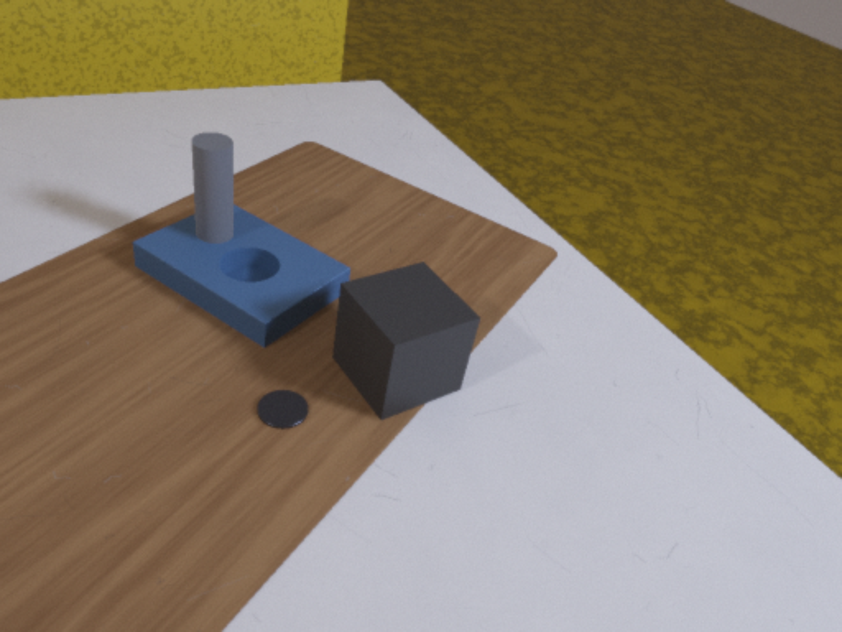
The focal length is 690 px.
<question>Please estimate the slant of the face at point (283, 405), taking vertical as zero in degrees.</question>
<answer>About 90 degrees</answer>
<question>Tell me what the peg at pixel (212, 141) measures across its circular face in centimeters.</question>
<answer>About 2.3 centimeters</answer>
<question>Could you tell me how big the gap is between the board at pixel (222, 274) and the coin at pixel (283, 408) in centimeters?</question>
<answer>About 3.5 centimeters</answer>
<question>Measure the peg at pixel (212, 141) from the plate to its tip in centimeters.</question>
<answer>About 6.2 centimeters</answer>
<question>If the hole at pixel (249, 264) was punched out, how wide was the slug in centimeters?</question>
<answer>About 3.5 centimeters</answer>
